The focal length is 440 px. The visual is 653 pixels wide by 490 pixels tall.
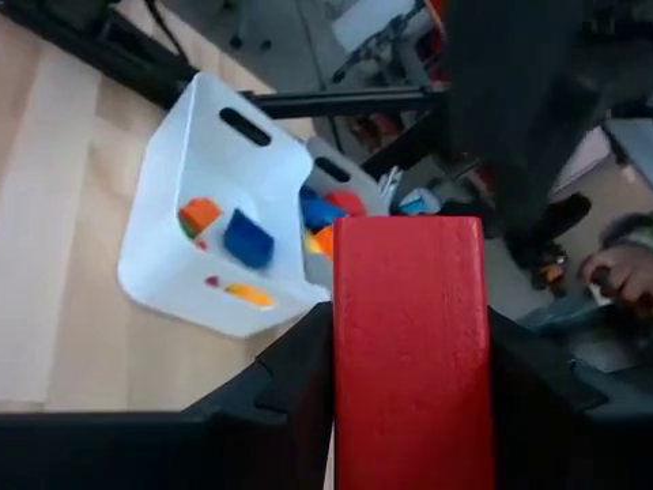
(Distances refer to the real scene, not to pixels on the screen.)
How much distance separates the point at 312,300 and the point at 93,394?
15.0cm

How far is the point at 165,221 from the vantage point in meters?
0.278

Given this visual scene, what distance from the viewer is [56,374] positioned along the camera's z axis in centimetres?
25.4

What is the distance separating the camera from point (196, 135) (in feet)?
1.401

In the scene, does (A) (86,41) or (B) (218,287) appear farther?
(A) (86,41)

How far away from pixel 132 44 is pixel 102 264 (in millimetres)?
235

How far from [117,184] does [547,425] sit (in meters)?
0.364

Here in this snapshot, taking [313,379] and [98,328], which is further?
[98,328]

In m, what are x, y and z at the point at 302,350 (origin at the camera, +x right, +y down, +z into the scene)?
(-0.004, 0.019, 0.079)

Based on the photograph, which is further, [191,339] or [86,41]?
[86,41]

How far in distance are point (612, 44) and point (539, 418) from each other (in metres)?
0.140

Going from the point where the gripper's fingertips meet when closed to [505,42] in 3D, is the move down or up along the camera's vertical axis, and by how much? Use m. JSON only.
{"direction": "up", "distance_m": 0.064}

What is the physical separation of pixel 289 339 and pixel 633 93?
15.4cm

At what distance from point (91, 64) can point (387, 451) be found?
1.434 feet

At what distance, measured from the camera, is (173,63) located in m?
0.458

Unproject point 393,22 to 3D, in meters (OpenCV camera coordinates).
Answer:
(0.539, -1.767, 3.472)

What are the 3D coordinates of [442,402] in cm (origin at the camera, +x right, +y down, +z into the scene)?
(2.1, 2.9, 7.9)

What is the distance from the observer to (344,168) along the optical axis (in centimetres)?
54.4

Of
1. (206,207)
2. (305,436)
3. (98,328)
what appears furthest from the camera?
(206,207)

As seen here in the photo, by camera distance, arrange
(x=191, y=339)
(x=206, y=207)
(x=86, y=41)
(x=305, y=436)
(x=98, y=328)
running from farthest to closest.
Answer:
(x=86, y=41)
(x=206, y=207)
(x=191, y=339)
(x=98, y=328)
(x=305, y=436)

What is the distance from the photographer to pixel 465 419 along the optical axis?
7.8cm

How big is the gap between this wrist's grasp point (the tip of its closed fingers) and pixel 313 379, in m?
0.041

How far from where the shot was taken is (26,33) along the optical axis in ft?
1.210

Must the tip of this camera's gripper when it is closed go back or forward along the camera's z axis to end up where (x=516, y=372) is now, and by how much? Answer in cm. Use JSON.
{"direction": "back", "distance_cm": 3.6}

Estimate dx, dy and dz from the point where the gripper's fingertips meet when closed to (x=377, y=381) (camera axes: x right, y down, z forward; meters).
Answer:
(-0.009, 0.005, -0.028)

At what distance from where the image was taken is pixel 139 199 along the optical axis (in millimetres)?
346

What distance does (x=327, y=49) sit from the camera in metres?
3.632
